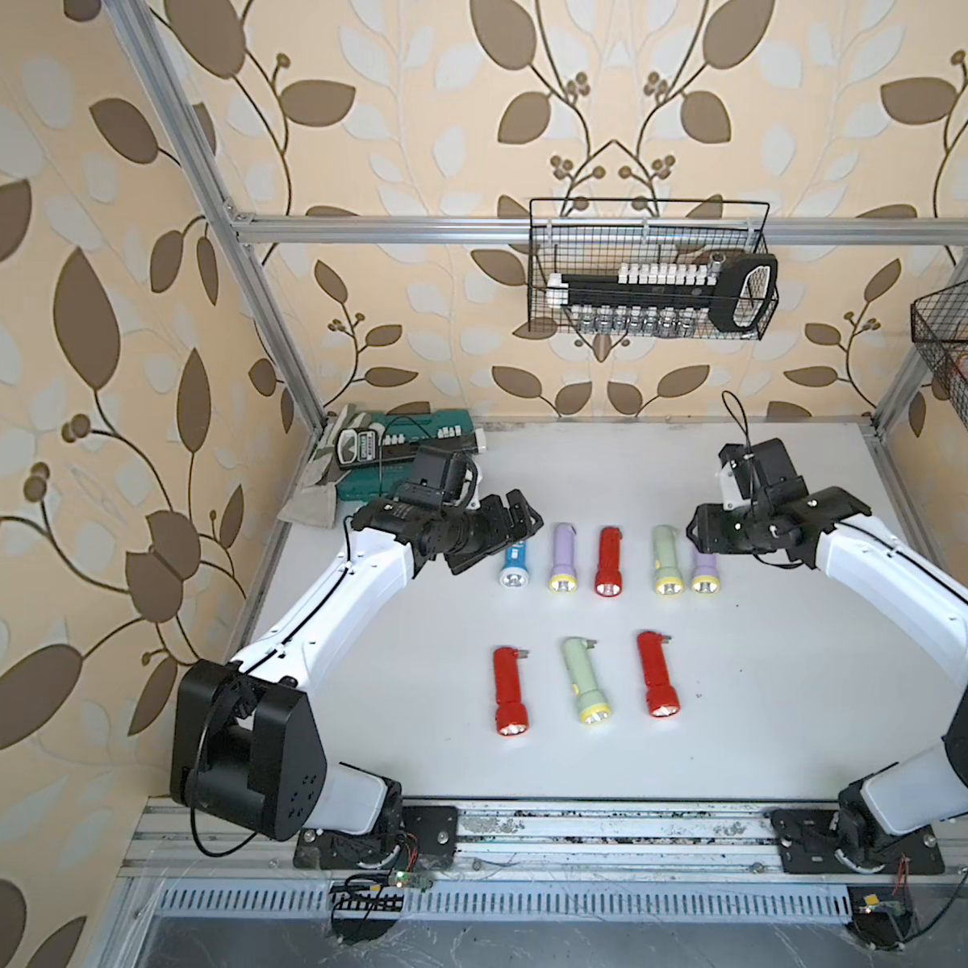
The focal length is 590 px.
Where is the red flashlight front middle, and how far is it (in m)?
(663, 698), 0.850 m
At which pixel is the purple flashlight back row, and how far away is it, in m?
(562, 580), 0.969 m
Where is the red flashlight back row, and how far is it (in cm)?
(608, 582), 96.3 cm
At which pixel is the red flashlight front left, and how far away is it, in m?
(512, 718), 0.834 m
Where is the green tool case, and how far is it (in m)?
(362, 483), 1.066 m
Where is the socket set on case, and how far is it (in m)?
(356, 446), 1.099 m
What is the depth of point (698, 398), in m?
1.214
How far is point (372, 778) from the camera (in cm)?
64.8
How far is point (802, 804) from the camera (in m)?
0.787
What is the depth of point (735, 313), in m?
0.879
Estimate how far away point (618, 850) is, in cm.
75.4
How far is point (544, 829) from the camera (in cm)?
77.3
